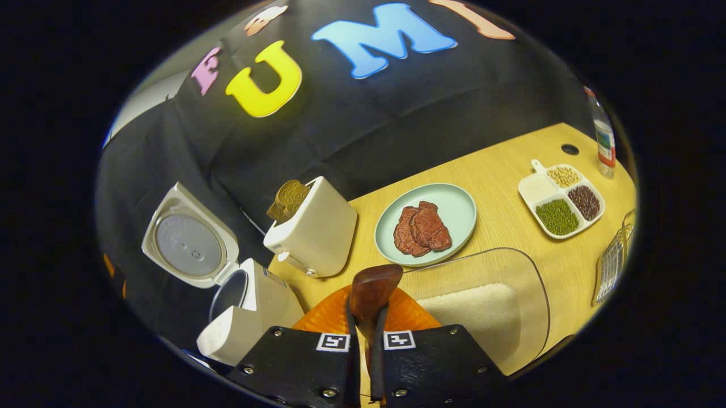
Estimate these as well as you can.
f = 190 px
**Question:** Estimate the real-world distance between the white toaster @ column 315, row 234 and the wooden spoon @ column 371, row 292. Roughly is fine.
**Answer:** 25 cm

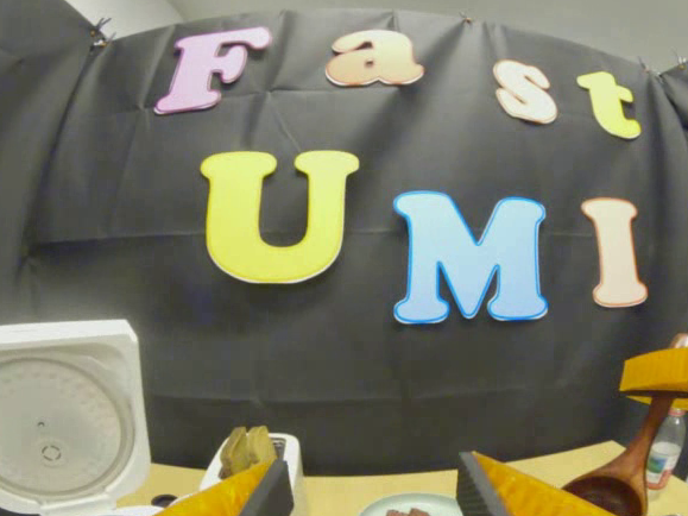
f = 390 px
**Question:** Estimate the real-world distance between point column 405, row 101 and point column 433, row 241. Roughly is fine.
**Answer:** 41 cm

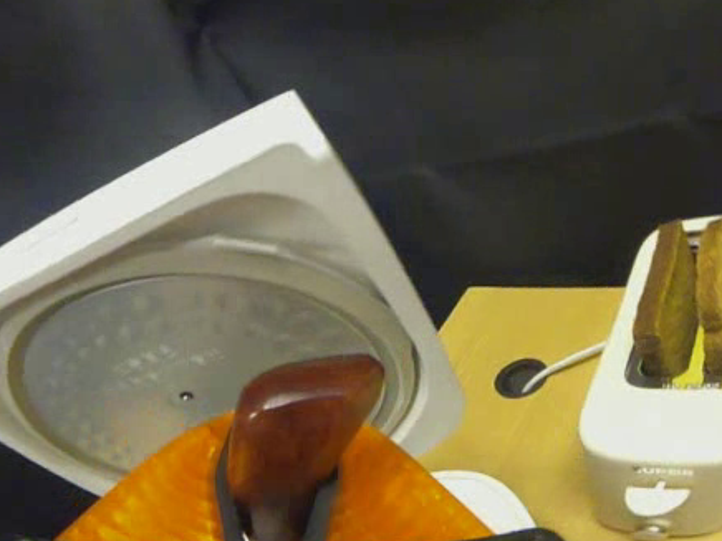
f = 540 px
**Question:** Estimate the real-world distance between point column 654, row 401 and point column 58, row 86. Roughly is fine.
**Answer:** 78 cm

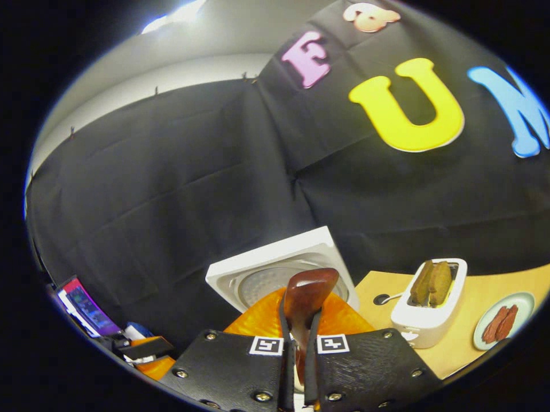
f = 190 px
**Question:** Estimate the real-world distance between point column 361, row 123 and point column 303, row 153. Roughly is fine.
**Answer:** 26 cm

